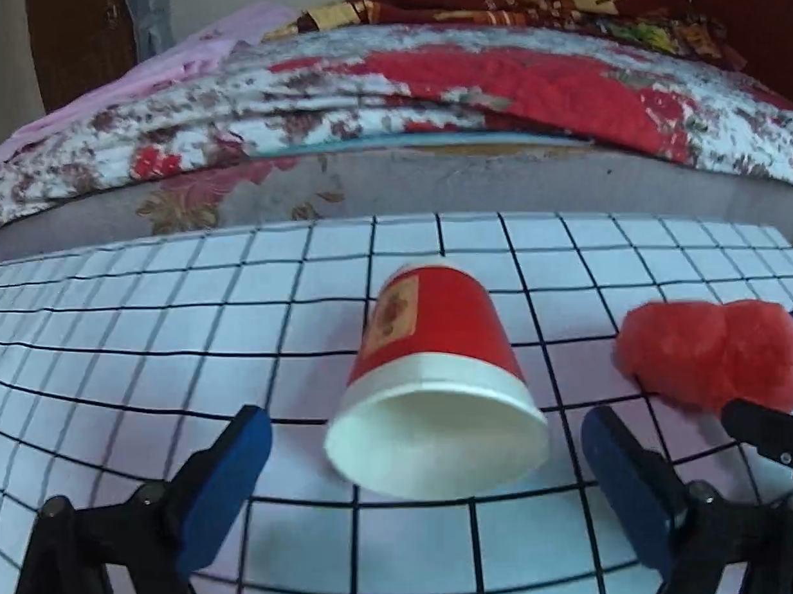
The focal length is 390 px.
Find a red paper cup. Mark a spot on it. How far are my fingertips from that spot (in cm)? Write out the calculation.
Where the fingertips would meet: at (421, 402), depth ≈ 13.1 cm
Red paper cup: at (436, 365), depth ≈ 10.6 cm
Ahead = object depth - fingertip depth = 10.6 - 13.1 = -2.5 cm
Right of the fingertips ≈ 0.4 cm
Down from the fingertips ≈ -1.7 cm
Total distance = sqrt(ahead^2 + right^2 + down^2) = sqrt((-2.5)^2 + 0.4^2 + (-1.7)^2) = 3.0 cm
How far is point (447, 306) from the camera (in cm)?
13.4
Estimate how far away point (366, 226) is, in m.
0.273
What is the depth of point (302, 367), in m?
0.187
